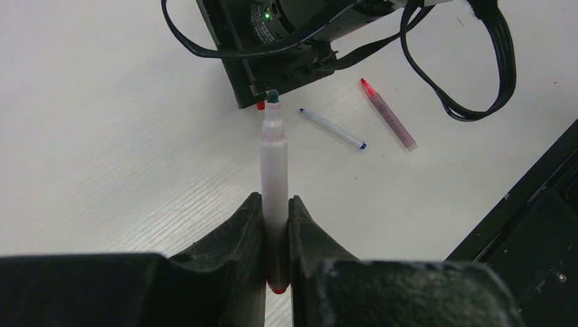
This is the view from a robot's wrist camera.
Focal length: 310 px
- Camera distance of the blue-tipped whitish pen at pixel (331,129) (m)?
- 0.356 metres.
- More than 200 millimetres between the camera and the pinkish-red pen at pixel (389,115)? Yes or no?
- Yes.
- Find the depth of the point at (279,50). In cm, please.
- 20.0 centimetres.
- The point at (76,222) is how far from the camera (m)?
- 0.288 metres.
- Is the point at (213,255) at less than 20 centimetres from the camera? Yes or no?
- Yes.
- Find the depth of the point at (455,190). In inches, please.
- 14.7 inches.
